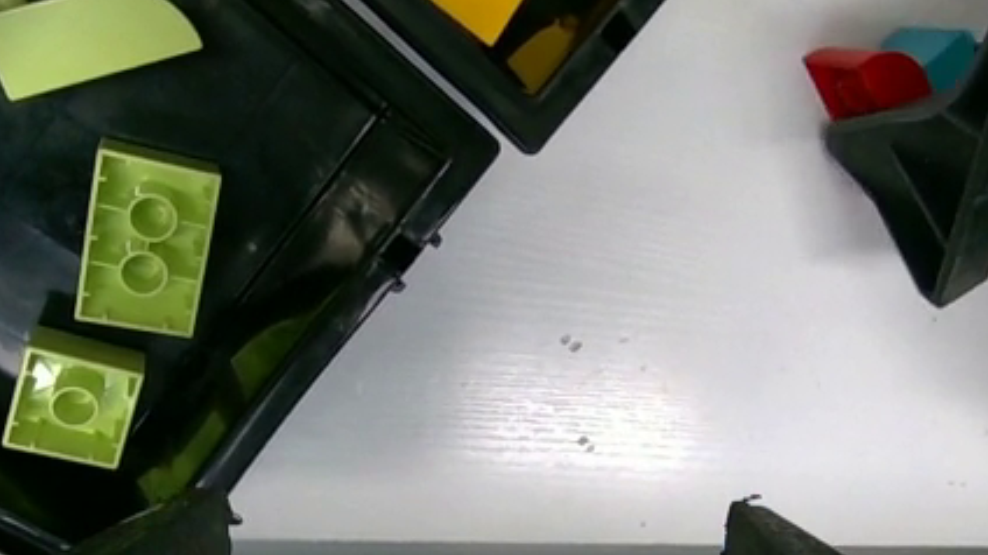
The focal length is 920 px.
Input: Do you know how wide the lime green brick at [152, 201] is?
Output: 3cm
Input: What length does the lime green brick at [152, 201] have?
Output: 5cm
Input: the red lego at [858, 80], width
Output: 2cm
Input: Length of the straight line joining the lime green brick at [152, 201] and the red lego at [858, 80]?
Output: 23cm
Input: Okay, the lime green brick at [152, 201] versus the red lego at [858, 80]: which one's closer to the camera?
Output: the lime green brick
